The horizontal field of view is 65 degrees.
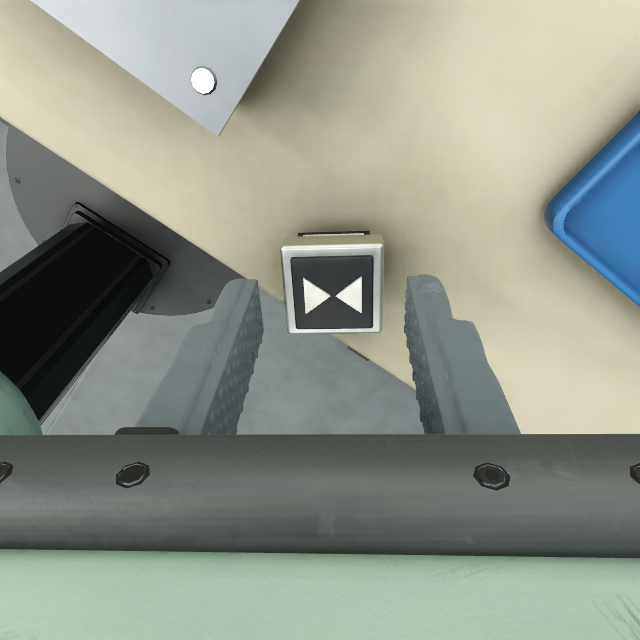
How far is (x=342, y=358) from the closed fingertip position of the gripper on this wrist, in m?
1.018

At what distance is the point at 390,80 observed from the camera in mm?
160

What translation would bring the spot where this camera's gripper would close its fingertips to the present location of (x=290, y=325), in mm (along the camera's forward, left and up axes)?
(14, 15, -7)

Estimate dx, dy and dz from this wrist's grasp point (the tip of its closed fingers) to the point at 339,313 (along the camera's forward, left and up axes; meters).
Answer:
(0.008, -0.003, -0.003)

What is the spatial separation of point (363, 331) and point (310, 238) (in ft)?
0.123

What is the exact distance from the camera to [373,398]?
123.0 centimetres

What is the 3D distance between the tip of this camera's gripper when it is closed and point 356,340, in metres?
0.048

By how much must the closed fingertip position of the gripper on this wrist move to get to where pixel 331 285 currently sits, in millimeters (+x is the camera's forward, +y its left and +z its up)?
(3, 0, 6)

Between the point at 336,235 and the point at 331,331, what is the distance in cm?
3.4

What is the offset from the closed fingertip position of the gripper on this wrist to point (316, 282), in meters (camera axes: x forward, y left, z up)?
(0.003, 0.005, 0.007)

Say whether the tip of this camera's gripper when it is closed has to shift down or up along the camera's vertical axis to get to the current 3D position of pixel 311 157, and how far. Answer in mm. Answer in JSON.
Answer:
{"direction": "up", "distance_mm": 51}

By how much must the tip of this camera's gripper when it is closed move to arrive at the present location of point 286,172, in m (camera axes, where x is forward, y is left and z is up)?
(0.012, 0.016, 0.046)

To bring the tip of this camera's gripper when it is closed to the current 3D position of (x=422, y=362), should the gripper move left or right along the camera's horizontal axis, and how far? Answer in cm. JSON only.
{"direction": "right", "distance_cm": 2.0}

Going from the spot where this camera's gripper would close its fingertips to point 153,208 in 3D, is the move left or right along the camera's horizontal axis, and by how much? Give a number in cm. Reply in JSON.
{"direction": "left", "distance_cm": 6.5}

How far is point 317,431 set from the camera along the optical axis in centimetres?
129.2

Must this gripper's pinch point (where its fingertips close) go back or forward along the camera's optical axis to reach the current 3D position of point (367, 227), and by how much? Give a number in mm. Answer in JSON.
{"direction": "forward", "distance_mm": 20}

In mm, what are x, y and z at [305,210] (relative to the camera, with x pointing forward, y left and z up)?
(182, 5, 40)

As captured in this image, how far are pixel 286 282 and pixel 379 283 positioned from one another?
3.1 cm

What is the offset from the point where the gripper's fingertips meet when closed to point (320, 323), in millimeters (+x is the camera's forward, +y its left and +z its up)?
(10, 4, -6)

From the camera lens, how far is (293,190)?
17.9cm
